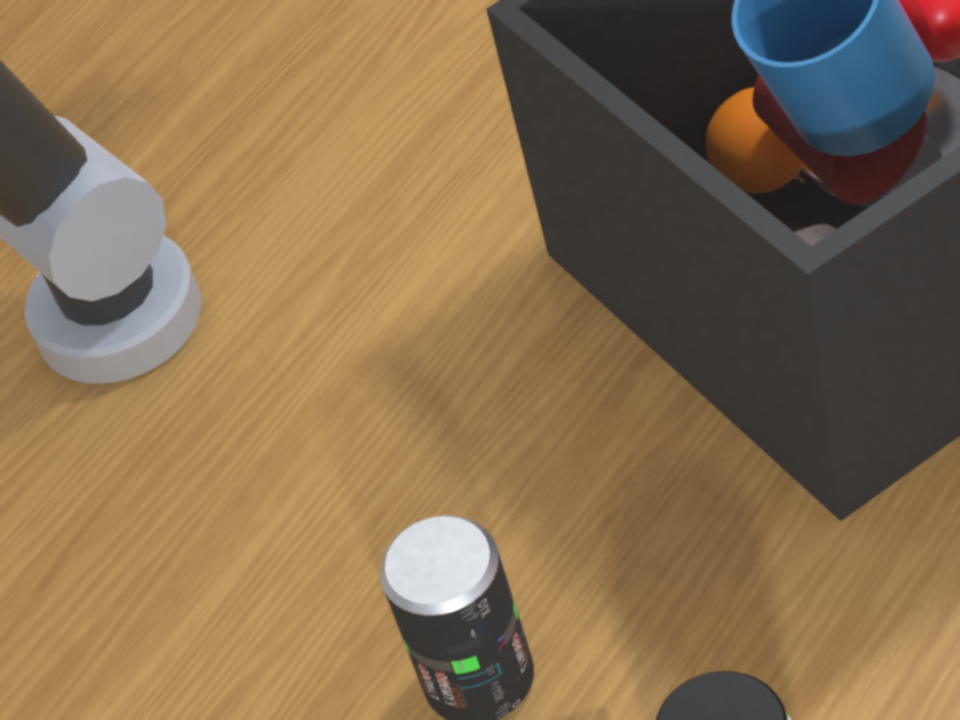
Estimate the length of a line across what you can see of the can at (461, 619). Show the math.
Physical size ≈ 6.4 cm
Edge pixels: (404, 641), (513, 599)
Size in the image = √((513 − 404)² + (641 − 599)²) = 117 px
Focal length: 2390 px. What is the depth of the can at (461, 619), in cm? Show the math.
Depth = focal length × physical size ÷ size in the image = 2390 × 6.4 ÷ 117 = 130.7 cm
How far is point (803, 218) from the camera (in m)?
1.57
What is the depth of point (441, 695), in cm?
135.0
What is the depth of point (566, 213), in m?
1.52
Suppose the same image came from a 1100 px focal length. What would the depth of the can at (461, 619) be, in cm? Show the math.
Depth = focal length × physical size ÷ size in the image = 1100 × 6.4 ÷ 117 = 60.2 cm
